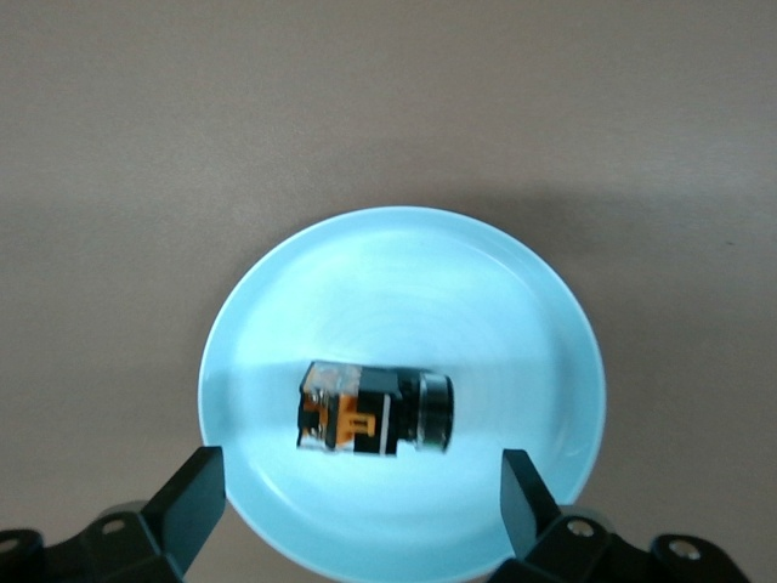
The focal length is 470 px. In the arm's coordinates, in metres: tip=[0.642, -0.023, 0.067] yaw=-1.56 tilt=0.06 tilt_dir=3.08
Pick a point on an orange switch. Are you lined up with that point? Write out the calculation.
Orange switch: pixel (375, 413)
Where the gripper would land: (368, 432)
Offset right in the image ~ 0.003 m
Offset up in the image ~ 0.008 m
Image right, in the arm's axes = (cos(yaw), sin(yaw)) = (cos(-1.56), sin(-1.56)) = (0.011, -1.000)
Image up, in the arm's axes = (-sin(yaw), cos(yaw)) = (1.000, 0.011)
Move = offset right * image right + offset up * image up = 0.003 * (0.011, -1.000) + 0.008 * (1.000, 0.011) = (0.008, -0.003) m
Target = tip + move = (0.642, -0.023) + (0.008, -0.003) = (0.650, -0.026) m
Distance to move = sqrt(0.008**2 + (-0.003)**2) = 0.009 m
Lined up (within 0.02 m)? 0.009 < 0.02, so yes
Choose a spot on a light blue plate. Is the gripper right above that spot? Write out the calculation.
Light blue plate: pixel (401, 279)
Where the gripper would land: (368, 432)
Offset right in the image ~ 0.016 m
Offset up in the image ~ 0.062 m
Image right, in the arm's axes = (cos(yaw), sin(yaw)) = (cos(-1.56), sin(-1.56)) = (0.011, -1.000)
Image up, in the arm's axes = (-sin(yaw), cos(yaw)) = (1.000, 0.011)
Move = offset right * image right + offset up * image up = 0.016 * (0.011, -1.000) + 0.062 * (1.000, 0.011) = (0.062, -0.015) m
Target = tip + move = (0.642, -0.023) + (0.062, -0.015) = (0.704, -0.038) m
Distance to move = sqrt(0.062**2 + (-0.015)**2) = 0.064 m
Lined up (within 0.02 m)? 0.064 >= 0.02, so no
